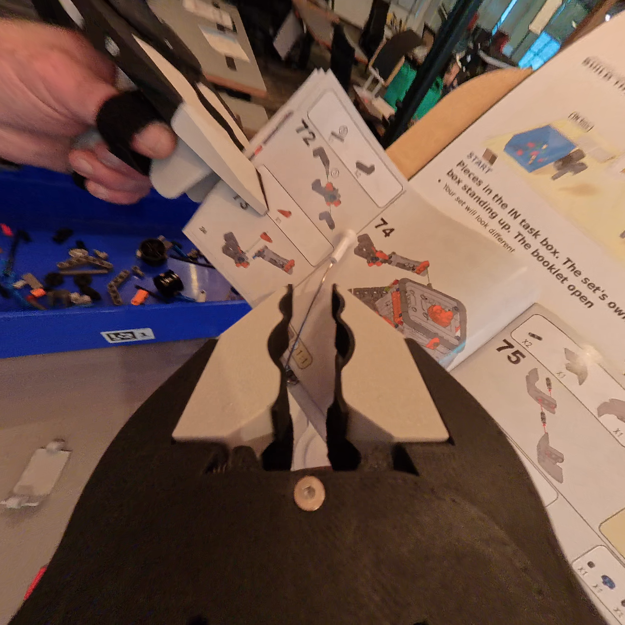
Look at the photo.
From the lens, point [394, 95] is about 235.5 cm away.
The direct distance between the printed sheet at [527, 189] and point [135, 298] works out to 36.9 cm.
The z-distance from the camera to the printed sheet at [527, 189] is 14.4 cm.
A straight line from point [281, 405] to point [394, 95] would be 311.1 cm long.
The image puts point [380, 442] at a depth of 6.5 cm.
